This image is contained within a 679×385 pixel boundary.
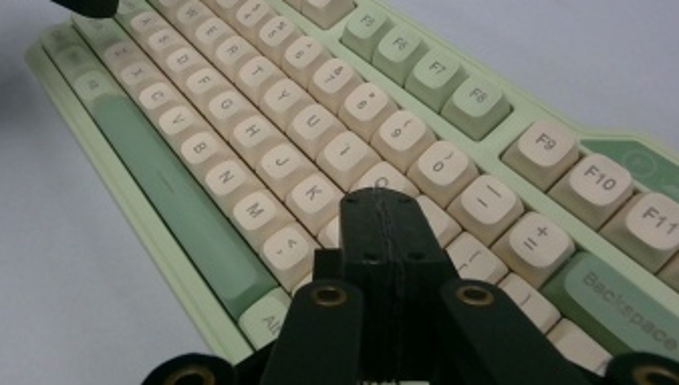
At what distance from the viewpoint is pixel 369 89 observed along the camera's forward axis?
0.164m

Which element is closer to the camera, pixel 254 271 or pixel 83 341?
pixel 254 271

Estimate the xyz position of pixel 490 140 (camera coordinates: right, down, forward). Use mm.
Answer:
(53, -18, 154)

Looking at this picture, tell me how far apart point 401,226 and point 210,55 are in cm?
15.0

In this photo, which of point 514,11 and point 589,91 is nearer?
point 589,91

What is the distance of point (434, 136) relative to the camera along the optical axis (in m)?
0.156

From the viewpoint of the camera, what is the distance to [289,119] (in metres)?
0.171

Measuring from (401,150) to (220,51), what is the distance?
9.7 cm

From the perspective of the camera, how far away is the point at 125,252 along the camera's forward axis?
7.25 inches

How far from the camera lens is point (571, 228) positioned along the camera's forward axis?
0.441 feet

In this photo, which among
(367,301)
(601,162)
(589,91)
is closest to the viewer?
(367,301)

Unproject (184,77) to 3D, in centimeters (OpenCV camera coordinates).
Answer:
(-6.8, -5.0, 19.0)

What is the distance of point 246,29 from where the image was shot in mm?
196

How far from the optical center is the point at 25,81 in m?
0.248

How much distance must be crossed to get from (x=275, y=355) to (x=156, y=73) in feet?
0.572

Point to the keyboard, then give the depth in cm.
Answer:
[242,105], 17.6 cm

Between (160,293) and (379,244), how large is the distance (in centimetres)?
12.6

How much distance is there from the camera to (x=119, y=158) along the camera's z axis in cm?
18.2
